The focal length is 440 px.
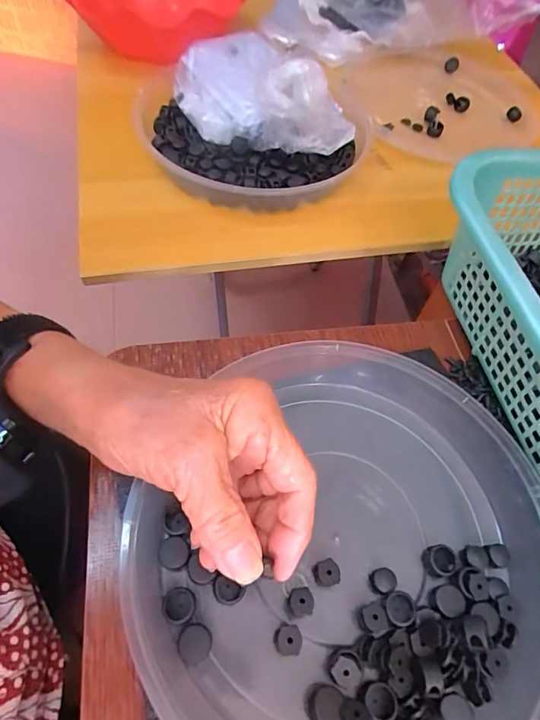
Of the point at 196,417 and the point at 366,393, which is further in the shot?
the point at 366,393

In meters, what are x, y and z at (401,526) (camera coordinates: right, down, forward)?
(0.082, 0.104, 0.274)

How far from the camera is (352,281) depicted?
3.583 ft

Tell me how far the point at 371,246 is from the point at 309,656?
329 millimetres

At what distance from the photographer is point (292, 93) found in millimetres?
387

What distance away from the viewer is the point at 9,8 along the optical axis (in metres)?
1.325

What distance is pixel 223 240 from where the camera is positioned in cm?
39.2

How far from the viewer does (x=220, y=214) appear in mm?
421

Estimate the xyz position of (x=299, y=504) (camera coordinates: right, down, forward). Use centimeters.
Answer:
(1.3, 6.3, 19.0)

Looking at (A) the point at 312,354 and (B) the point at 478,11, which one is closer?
(A) the point at 312,354

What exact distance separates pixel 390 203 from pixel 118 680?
444mm

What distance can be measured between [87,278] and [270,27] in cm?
51.0

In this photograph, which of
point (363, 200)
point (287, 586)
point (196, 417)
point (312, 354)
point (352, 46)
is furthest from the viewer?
point (352, 46)

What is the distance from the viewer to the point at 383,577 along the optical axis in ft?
0.820

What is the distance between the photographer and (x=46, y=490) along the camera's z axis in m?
0.477

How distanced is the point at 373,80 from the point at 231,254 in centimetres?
38.0

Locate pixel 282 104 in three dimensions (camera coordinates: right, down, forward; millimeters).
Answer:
(11, -234, 402)

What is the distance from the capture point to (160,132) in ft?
1.471

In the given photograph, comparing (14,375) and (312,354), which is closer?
(14,375)

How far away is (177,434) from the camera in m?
0.178

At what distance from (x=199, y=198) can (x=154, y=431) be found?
11.78 inches

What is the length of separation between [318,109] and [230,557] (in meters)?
0.366

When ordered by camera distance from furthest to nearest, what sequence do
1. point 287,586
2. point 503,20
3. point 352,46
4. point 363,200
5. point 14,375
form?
point 352,46, point 503,20, point 363,200, point 287,586, point 14,375
